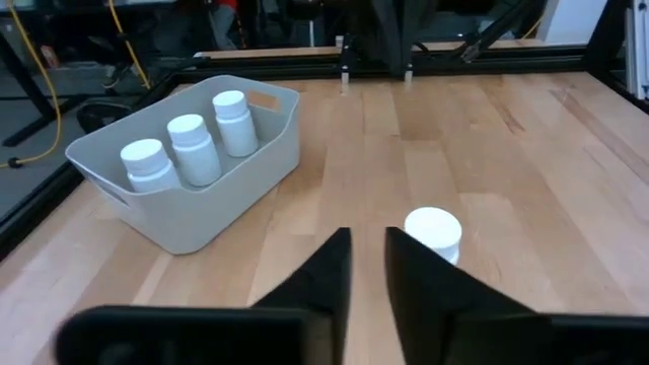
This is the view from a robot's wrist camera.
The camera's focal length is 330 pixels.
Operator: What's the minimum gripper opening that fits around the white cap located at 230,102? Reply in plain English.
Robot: Roughly 3.4cm.
